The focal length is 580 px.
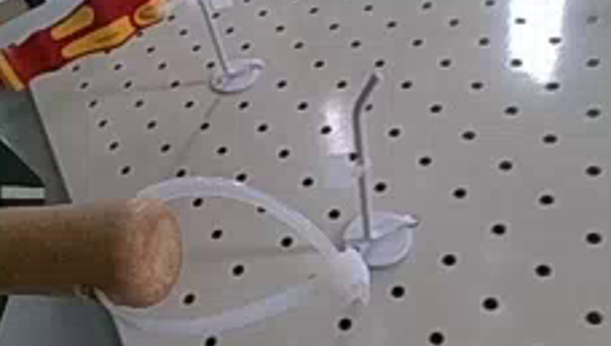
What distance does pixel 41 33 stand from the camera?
31.9 centimetres

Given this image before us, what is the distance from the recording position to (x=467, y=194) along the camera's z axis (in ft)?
0.98

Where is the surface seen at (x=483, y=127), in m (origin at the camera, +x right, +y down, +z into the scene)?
(0.097, -0.024, 0.326)

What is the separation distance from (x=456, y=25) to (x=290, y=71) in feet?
0.37

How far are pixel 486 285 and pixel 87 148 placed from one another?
272 millimetres

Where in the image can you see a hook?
(365, 226)

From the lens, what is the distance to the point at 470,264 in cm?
27.0

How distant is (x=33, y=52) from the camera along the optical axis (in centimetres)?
31.6

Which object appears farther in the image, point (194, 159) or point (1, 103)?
point (1, 103)

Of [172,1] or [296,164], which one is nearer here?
[296,164]

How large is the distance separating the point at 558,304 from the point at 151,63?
1.076ft

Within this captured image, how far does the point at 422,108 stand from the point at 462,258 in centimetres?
10.7

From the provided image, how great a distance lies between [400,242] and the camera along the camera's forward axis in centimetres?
28.2

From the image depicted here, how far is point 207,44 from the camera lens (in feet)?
1.45

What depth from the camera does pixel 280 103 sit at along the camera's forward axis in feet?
1.23

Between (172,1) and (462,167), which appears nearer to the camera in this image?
(462,167)

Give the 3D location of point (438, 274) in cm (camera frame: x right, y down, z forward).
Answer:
(6.1, 4.8, 26.9)

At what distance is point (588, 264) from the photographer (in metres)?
0.26
